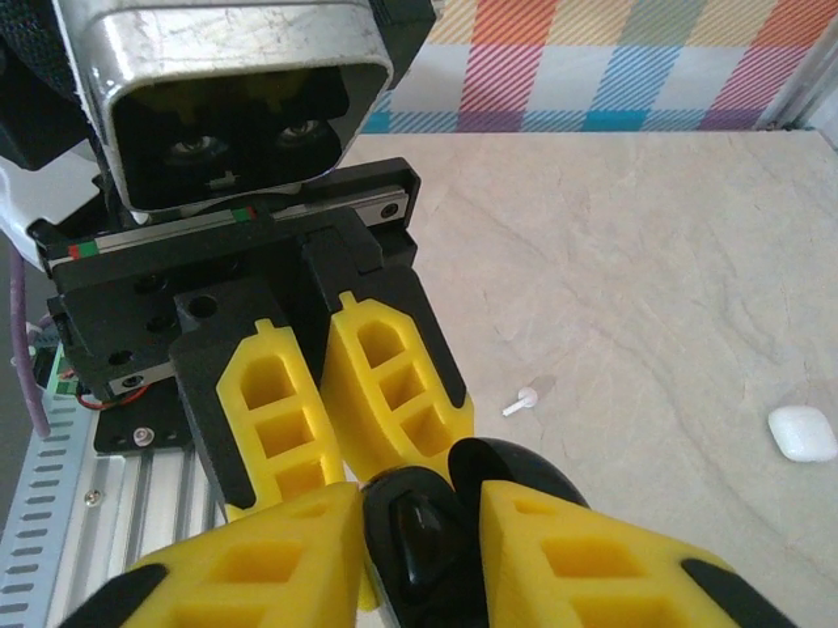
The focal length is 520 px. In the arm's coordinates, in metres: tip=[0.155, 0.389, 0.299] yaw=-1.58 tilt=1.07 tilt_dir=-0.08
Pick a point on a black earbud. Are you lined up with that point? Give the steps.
Black earbud: pixel (432, 543)
Spot straight below the gripper: (421, 509)
Gap right in the picture ≈ 0.001 m
Gap up in the picture ≈ -0.006 m
Picture right, in the arm's axes = (cos(yaw), sin(yaw)) = (cos(-1.58), sin(-1.58)) = (-0.009, -1.000)
Picture up, in the arm's axes = (-sin(yaw), cos(yaw)) = (1.000, -0.009)
Move = gap right × picture right + gap up × picture up = 0.001 × (-0.009, -1.000) + (-0.006) × (1.000, -0.009) = (-0.006, -0.001) m
Goal = tip + move = (0.155, 0.389) + (-0.006, -0.001) = (0.149, 0.388) m
Length of the move = √((-0.006)² + (-0.001)²) = 0.006 m
Lined up (within 0.02 m)? 0.006 < 0.02, so yes
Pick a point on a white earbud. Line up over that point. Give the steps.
White earbud: pixel (521, 403)
Spot straight below the gripper: (421, 509)
Gap right in the picture ≈ 0.116 m
Gap up in the picture ≈ 0.153 m
Picture right, in the arm's axes = (cos(yaw), sin(yaw)) = (cos(-1.58), sin(-1.58)) = (-0.009, -1.000)
Picture up, in the arm's axes = (-sin(yaw), cos(yaw)) = (1.000, -0.009)
Move = gap right × picture right + gap up × picture up = 0.116 × (-0.009, -1.000) + 0.153 × (1.000, -0.009) = (0.152, -0.117) m
Goal = tip + move = (0.155, 0.389) + (0.152, -0.117) = (0.307, 0.272) m
Length of the move = √(0.152² + (-0.117)²) = 0.192 m
Lined up to begin with (within 0.02 m)? 0.192 ≥ 0.02, so no
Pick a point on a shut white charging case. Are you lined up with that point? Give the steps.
Shut white charging case: pixel (801, 432)
Spot straight below the gripper: (421, 509)
Gap right in the picture ≈ 0.336 m
Gap up in the picture ≈ 0.128 m
Picture right, in the arm's axes = (cos(yaw), sin(yaw)) = (cos(-1.58), sin(-1.58)) = (-0.009, -1.000)
Picture up, in the arm's axes = (-sin(yaw), cos(yaw)) = (1.000, -0.009)
Move = gap right × picture right + gap up × picture up = 0.336 × (-0.009, -1.000) + 0.128 × (1.000, -0.009) = (0.125, -0.337) m
Goal = tip + move = (0.155, 0.389) + (0.125, -0.337) = (0.280, 0.052) m
Length of the move = √(0.125² + (-0.337)²) = 0.359 m
Lined up (within 0.02 m)? 0.359 ≥ 0.02, so no
